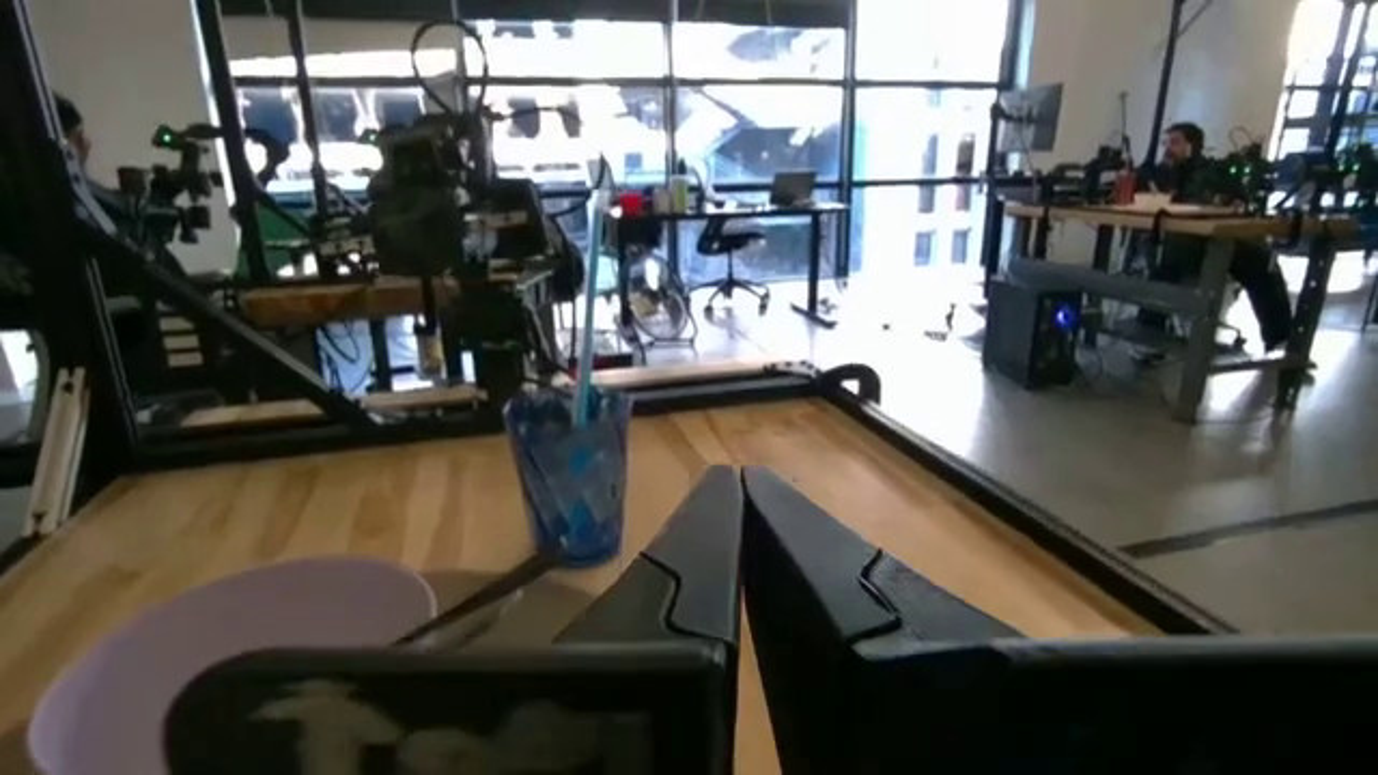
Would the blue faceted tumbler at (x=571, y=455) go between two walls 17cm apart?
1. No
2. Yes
2.
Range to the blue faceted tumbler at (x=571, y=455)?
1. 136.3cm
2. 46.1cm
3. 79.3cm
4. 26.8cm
2.
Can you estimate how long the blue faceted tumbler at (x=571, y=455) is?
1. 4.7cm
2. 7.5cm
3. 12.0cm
3.
